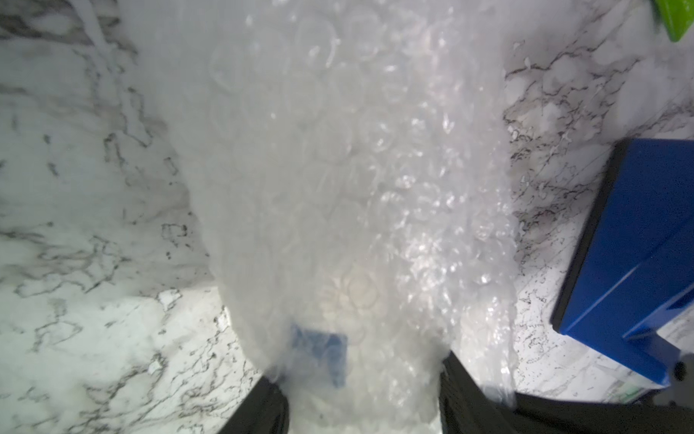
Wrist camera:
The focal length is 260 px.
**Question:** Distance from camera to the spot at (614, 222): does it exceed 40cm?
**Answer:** no

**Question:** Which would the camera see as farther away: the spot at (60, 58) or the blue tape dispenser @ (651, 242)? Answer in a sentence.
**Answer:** Comparing how far the spot at (60, 58) and the blue tape dispenser @ (651, 242) are from the camera, the farther is the blue tape dispenser @ (651, 242).

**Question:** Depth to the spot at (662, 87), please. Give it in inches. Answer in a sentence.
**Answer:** Looking through the camera, the spot at (662, 87) is about 6.7in away.

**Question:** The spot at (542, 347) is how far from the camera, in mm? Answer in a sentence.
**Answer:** In this image, the depth of the spot at (542, 347) is roughly 217mm.

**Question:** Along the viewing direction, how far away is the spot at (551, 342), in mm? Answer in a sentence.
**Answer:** The distance between the lens and the spot at (551, 342) is 219mm.

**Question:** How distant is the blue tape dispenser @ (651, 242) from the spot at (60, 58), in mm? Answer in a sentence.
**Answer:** The blue tape dispenser @ (651, 242) lies at a distance from the spot at (60, 58) of about 296mm.

